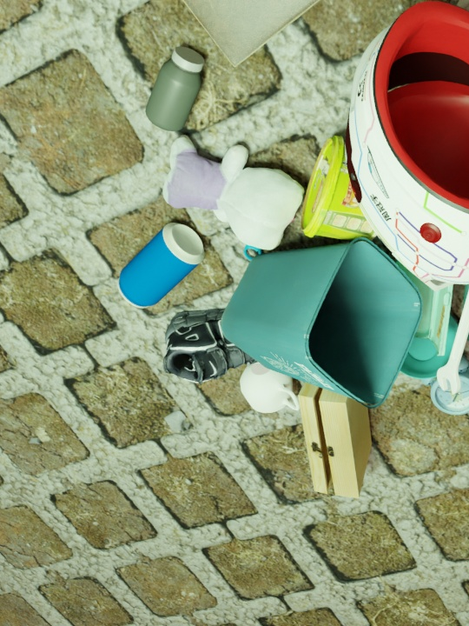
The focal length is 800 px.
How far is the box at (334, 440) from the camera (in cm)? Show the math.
Endpoints: (331, 391), (346, 497)
True size: about 18.0 cm
Size in the image = sqrt((346 - 331)^2 + (497 - 391)^2) = 107 px
Depth = focal length * true size / size in the image = 800 * 18.0 / 107 = 134.6 cm
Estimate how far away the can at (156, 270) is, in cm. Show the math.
Endpoints: (195, 231), (127, 300)
True size: about 15.5 cm
Size in the image = sqrt((195 - 127)^2 + (300 - 231)^2) = 97 px
Depth = focal length * true size / size in the image = 800 * 15.5 / 97 = 127.8 cm
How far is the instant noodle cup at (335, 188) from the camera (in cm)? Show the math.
Endpoints: (335, 135), (368, 237)
True size: about 15.1 cm
Size in the image = sqrt((368 - 335)^2 + (237 - 135)^2) = 107 px
Depth = focal length * true size / size in the image = 800 * 15.1 / 107 = 112.9 cm
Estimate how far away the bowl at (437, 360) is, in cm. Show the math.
Endpoints: (456, 318), (410, 376)
True size: about 11.8 cm
Size in the image = sqrt((456 - 410)^2 + (376 - 318)^2) = 74 px
Depth = focal length * true size / size in the image = 800 * 11.8 / 74 = 127.6 cm
